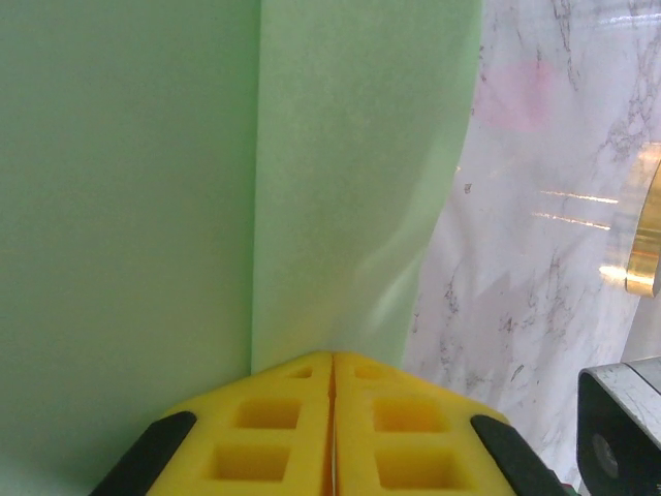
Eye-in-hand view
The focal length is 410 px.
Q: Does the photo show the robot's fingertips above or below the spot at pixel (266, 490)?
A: above
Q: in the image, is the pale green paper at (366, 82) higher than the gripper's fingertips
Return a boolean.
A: true
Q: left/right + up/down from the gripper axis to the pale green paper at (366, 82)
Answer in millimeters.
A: 6 to the right, then 62 up
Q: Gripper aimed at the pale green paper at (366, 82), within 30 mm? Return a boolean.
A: false
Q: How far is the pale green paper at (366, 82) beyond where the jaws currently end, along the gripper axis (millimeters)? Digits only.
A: 11
